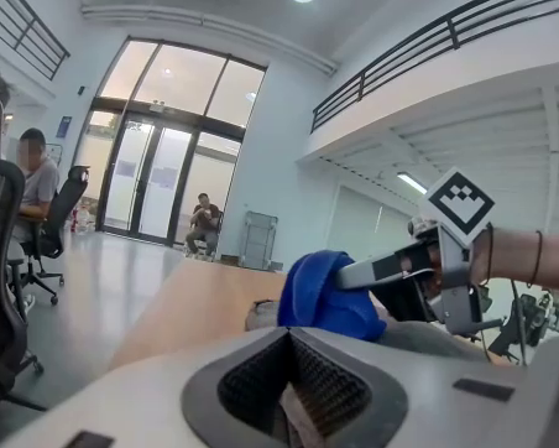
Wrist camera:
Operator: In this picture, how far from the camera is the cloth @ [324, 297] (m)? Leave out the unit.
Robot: 0.20
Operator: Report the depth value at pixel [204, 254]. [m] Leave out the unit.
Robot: 3.35
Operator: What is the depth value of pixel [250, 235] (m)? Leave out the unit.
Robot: 3.69
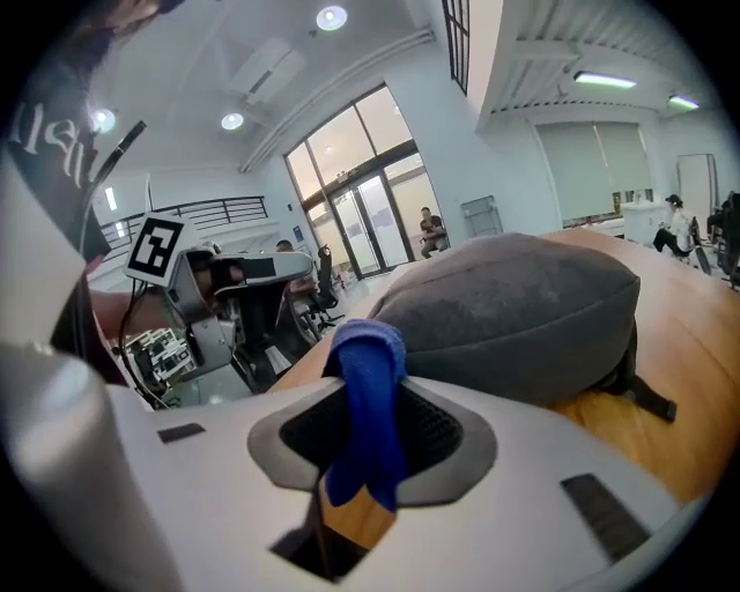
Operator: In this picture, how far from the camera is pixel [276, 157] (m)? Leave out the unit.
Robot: 4.30
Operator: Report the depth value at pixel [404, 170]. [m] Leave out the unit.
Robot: 3.50
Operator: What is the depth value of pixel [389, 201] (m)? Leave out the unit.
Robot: 3.91
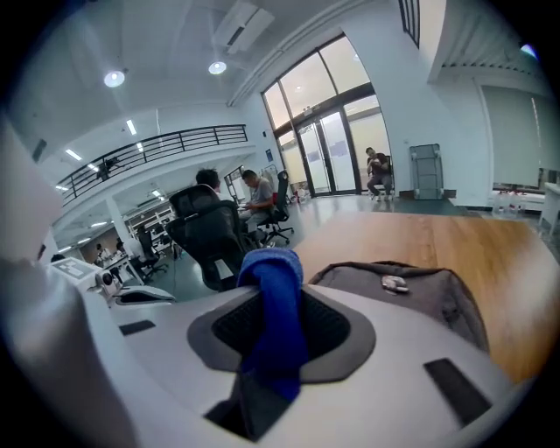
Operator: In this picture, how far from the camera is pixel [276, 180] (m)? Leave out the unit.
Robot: 5.00
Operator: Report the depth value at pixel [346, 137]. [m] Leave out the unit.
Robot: 3.04
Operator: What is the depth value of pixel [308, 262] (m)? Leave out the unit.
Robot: 0.42
